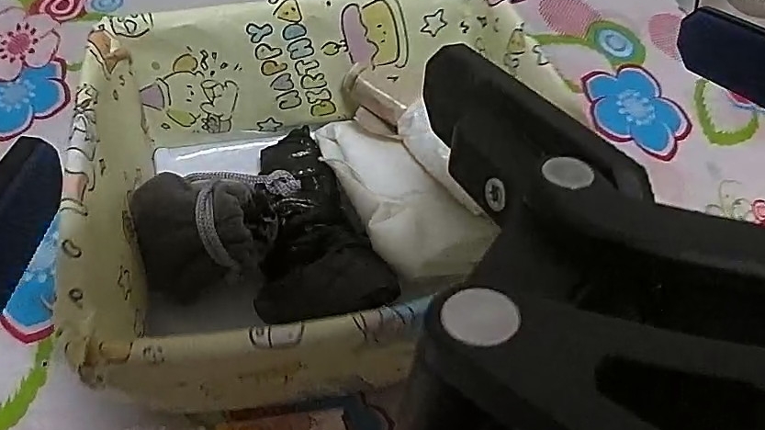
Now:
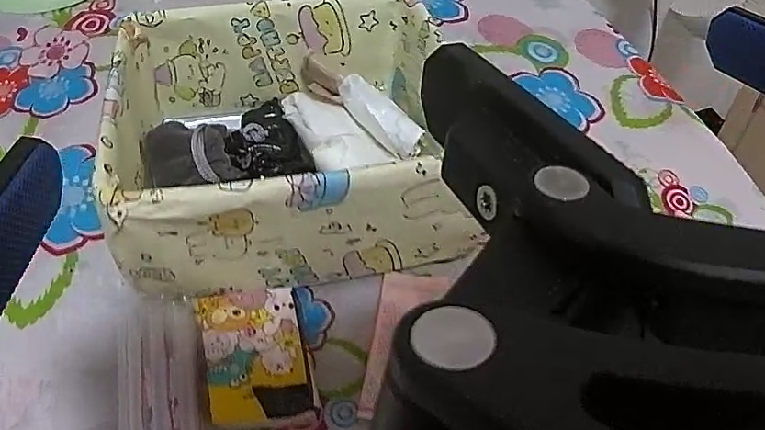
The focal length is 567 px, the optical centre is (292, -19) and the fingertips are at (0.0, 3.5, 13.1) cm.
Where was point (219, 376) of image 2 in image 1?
out of view
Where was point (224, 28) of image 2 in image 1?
[236, 36]
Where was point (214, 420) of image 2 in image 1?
out of view
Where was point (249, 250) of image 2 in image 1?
[288, 381]
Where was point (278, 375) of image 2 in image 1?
out of view
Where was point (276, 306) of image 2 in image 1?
out of view
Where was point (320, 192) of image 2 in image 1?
[400, 327]
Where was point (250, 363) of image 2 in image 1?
out of view
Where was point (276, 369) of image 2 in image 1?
out of view
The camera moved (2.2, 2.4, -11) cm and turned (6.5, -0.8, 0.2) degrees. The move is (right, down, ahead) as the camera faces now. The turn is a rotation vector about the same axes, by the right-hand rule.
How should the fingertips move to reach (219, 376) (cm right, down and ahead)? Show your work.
In image 1: out of view, so can't triangulate
Estimated depth ≈ 21.5 cm
Right of the camera ≈ -3.4 cm
Down from the camera ≈ 18.3 cm
From the fingertips = (right, down, depth) − fingertips = (-3.4, 18.3, 21.5) − (0.0, 3.5, 13.1) = (-3.4, 14.8, 8.4) cm
Would the fingertips close on that exact spot? no
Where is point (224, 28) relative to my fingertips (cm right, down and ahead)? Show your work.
In image 1: (236, 36)
Lens distortion: small
With the camera's turn undone = (236, 36) rotated by (-6.5, 0.8, -0.2) degrees = (243, 102)
Parallax in y = 102 − 28 = 74 px
Pixels from centre = 102 − (-19) = 121 px
Depth = (focal length × move down − pixels from centre × move ahead) ÷ parallax = (567 × 2.4 − 121 × (-11)) ÷ 74 = (1360.8 − (-1331)) ÷ 74 = 2691.8 ÷ 74 = 36.4 cm
Right of the camera = (x − centre x) × depth ÷ focal length = (224 − 292) × 36.4 ÷ 567 = -4.4 cm
Down from the camera = (y − centre y) × depth ÷ focal length = (28 − (-19)) × 36.4 ÷ 567 = 3.0 cm
From the fingertips = (right, down, depth) − fingertips = (-4.4, 3.0, 36.4) − (0.0, 3.5, 13.1) = (-4.4, -0.5, 23.3) cm
Would the fingertips close on that exact spot? no
